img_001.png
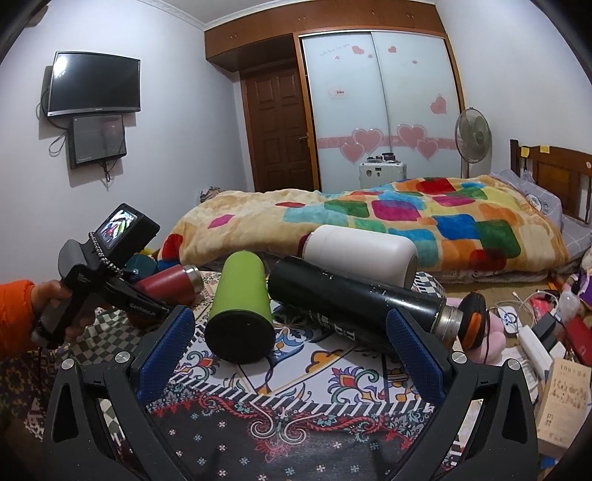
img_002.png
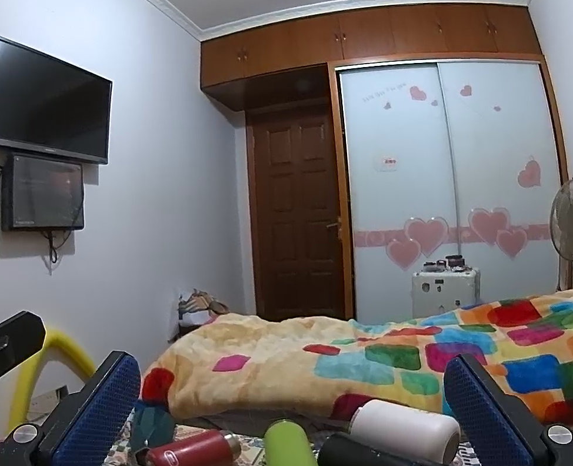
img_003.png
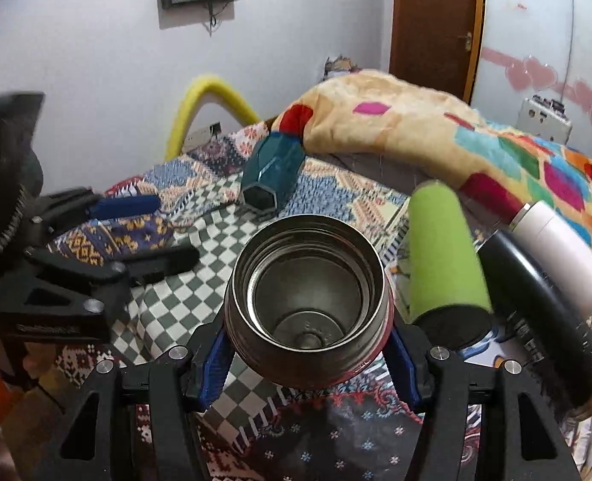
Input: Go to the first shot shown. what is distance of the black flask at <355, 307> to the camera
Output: I'd say 18.8 cm.
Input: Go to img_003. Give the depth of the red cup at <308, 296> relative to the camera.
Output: Approximately 10.6 cm.
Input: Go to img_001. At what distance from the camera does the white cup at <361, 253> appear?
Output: I'd say 24.4 cm.
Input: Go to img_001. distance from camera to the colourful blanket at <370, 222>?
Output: 63.1 cm from the camera.
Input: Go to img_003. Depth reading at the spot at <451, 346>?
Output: The spot at <451, 346> sits about 16.8 cm away.
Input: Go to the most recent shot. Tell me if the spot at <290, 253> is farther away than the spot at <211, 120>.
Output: nope
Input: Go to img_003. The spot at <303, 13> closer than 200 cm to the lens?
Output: yep
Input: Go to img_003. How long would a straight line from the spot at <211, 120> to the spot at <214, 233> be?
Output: 119.0 cm
